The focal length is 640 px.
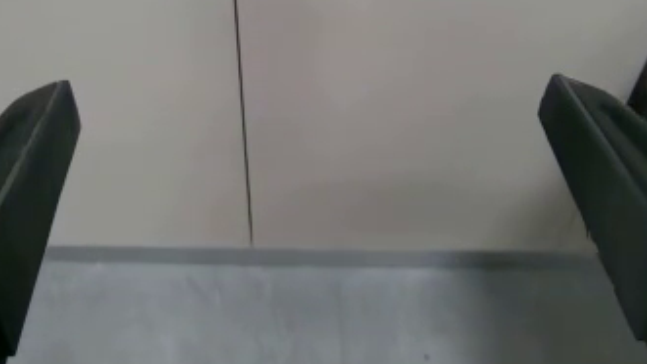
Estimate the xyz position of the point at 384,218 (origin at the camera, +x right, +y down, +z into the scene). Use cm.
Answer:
(7.7, 4.6, 84.5)

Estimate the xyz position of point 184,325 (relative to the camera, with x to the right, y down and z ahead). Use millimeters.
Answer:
(-199, 204, 913)

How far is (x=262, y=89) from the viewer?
66.7 centimetres

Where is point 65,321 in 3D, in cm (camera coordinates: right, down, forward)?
(-37.0, 20.0, 90.1)

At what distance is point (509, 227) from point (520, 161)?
130mm

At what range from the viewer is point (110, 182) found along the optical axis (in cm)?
76.7

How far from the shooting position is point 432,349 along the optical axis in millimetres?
917

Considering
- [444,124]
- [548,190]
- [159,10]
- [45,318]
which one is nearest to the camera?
[159,10]

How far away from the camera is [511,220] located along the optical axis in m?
0.85

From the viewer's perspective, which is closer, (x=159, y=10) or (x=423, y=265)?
(x=159, y=10)

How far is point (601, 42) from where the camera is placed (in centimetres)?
63.8

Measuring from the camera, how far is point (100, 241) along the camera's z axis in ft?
2.80

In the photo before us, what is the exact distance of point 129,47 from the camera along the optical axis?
617mm

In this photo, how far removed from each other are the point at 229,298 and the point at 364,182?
298 millimetres

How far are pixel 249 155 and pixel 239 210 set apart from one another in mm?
104

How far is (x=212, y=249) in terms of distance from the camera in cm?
95.8

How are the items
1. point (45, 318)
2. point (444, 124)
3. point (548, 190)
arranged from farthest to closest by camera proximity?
point (45, 318), point (548, 190), point (444, 124)

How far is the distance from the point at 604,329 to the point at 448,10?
0.57 metres

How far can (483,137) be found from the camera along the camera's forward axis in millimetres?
735

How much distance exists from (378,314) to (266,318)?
0.16m

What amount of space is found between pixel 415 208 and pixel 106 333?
464mm

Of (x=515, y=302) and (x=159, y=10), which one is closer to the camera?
(x=159, y=10)
